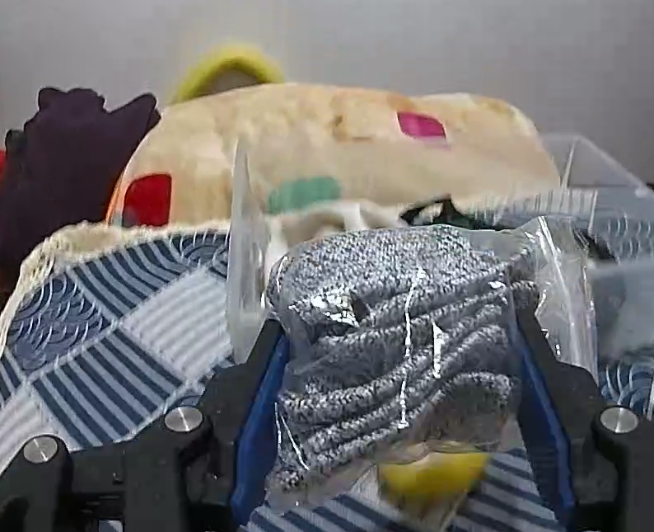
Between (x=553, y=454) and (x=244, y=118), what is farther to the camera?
(x=244, y=118)

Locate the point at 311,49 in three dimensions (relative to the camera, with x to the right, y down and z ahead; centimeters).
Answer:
(-6.1, -66.7, 148.1)

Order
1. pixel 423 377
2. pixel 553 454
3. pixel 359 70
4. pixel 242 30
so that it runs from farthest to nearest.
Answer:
1. pixel 359 70
2. pixel 242 30
3. pixel 423 377
4. pixel 553 454

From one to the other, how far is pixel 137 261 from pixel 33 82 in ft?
4.833

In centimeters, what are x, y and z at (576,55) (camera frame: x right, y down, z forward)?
(89.9, -75.6, 156.7)

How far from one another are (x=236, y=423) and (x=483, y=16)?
169.7 centimetres

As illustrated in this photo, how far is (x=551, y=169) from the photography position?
35.9 centimetres

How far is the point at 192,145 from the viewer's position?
0.709m

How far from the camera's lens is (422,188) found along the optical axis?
1.159ft

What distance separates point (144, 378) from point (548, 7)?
1742mm

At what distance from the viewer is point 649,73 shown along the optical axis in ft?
5.357

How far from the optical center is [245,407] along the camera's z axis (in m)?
0.087

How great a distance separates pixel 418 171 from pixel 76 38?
4.824ft

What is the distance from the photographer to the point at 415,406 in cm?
10.3

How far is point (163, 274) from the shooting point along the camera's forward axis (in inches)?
13.26

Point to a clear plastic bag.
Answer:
[395, 322]

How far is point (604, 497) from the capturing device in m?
0.061

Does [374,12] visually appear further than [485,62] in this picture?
No

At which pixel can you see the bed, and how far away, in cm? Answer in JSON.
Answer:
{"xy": [140, 314], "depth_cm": 30.5}
